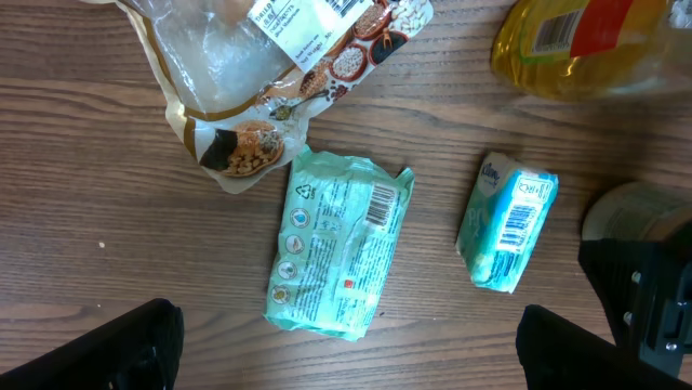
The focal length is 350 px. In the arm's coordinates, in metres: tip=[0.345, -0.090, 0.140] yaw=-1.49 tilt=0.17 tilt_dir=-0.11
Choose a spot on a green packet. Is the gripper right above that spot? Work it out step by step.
Green packet: pixel (347, 200)
Going straight down, the gripper lands at: (339, 192)
Error right in the image ≈ 0.005 m
Error up in the image ≈ -0.005 m
Image right, in the arm's axes = (cos(yaw), sin(yaw)) = (cos(-1.49), sin(-1.49)) = (0.081, -0.997)
Image up, in the arm's axes = (-sin(yaw), cos(yaw)) = (0.997, 0.081)
Move = error right × image right + error up × image up = 0.005 × (0.081, -0.997) + (-0.005) × (0.997, 0.081) = (-0.005, -0.005) m
Goal = tip + move = (0.345, -0.090) + (-0.005, -0.005) = (0.340, -0.095) m
Distance to move = √((-0.005)² + (-0.005)²) = 0.007 m
Lined up (within 0.02 m)? 0.007 < 0.02, so yes
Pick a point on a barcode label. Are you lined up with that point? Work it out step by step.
Barcode label: pixel (383, 198)
Going straight down, the gripper lands at: (339, 192)
Error right in the image ≈ 0.027 m
Error up in the image ≈ -0.004 m
Image right, in the arm's axes = (cos(yaw), sin(yaw)) = (cos(-1.49), sin(-1.49)) = (0.081, -0.997)
Image up, in the arm's axes = (-sin(yaw), cos(yaw)) = (0.997, 0.081)
Move = error right × image right + error up × image up = 0.027 × (0.081, -0.997) + (-0.004) × (0.997, 0.081) = (-0.002, -0.027) m
Goal = tip + move = (0.345, -0.090) + (-0.002, -0.027) = (0.343, -0.117) m
Distance to move = √((-0.002)² + (-0.027)²) = 0.027 m
Lined up (within 0.02 m)? 0.027 ≥ 0.02, so no
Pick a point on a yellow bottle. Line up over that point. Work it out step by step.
Yellow bottle: pixel (582, 49)
Going straight down, the gripper lands at: (339, 192)
Error right in the image ≈ 0.093 m
Error up in the image ≈ 0.077 m
Image right, in the arm's axes = (cos(yaw), sin(yaw)) = (cos(-1.49), sin(-1.49)) = (0.081, -0.997)
Image up, in the arm's axes = (-sin(yaw), cos(yaw)) = (0.997, 0.081)
Move = error right × image right + error up × image up = 0.093 × (0.081, -0.997) + 0.077 × (0.997, 0.081) = (0.084, -0.086) m
Goal = tip + move = (0.345, -0.090) + (0.084, -0.086) = (0.429, -0.176) m
Distance to move = √(0.084² + (-0.086)²) = 0.120 m
Lined up to begin with (within 0.02 m)? 0.120 ≥ 0.02, so no
